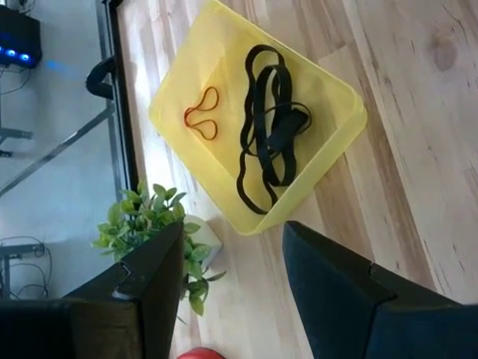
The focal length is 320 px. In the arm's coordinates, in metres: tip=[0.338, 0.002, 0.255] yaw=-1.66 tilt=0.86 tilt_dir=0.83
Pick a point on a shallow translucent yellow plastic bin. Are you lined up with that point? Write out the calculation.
Shallow translucent yellow plastic bin: pixel (222, 36)
Going straight down, the gripper lands at: (415, 228)
Offset right in the image ≈ -0.205 m
Offset up in the image ≈ 0.266 m
Image right, in the arm's axes = (cos(yaw), sin(yaw)) = (cos(-1.66), sin(-1.66)) = (-0.089, -0.996)
Image up, in the arm's axes = (-sin(yaw), cos(yaw)) = (0.996, -0.089)
Move = offset right · image right + offset up · image up = -0.205 · (-0.089, -0.996) + 0.266 · (0.996, -0.089) = (0.283, 0.181) m
New position = tip + move = (0.338, 0.002) + (0.283, 0.181) = (0.621, 0.183) m
Length of the move = √(0.283² + 0.181²) = 0.336 m
Lined up (within 0.02 m)? 0.336 ≥ 0.02, so no
